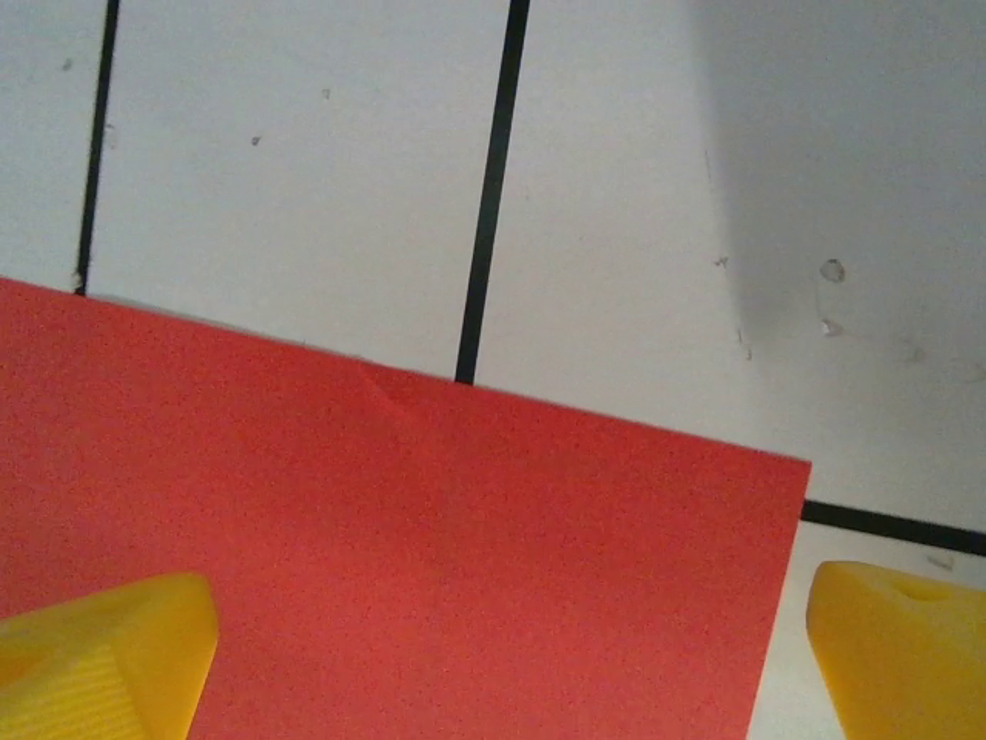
How far are the tips of the gripper jaws from the red paper sheet seen at (436, 558)?
0.033 metres

